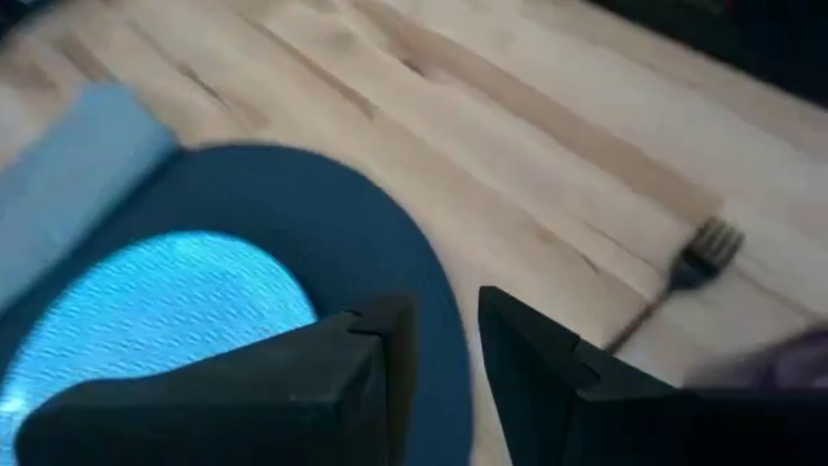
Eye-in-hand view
Query: How far is the fork at (x=700, y=253) laterally from where the fingertips are?
(A) left: 16 cm
(B) right: 16 cm
Result: B
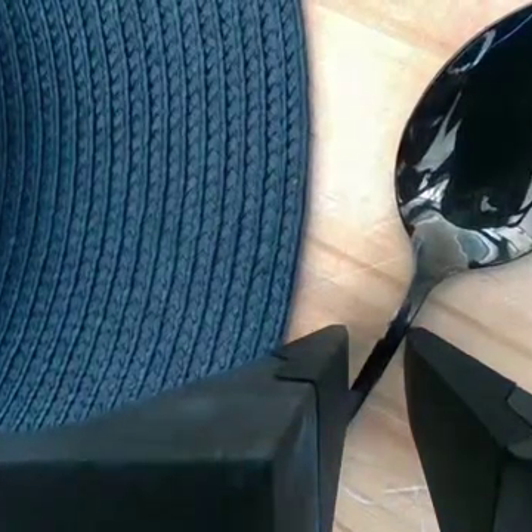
Query: How far is the metal spoon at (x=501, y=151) laterally from where the fingertips are?
(A) right: 2 cm
(B) left: 2 cm
Result: A
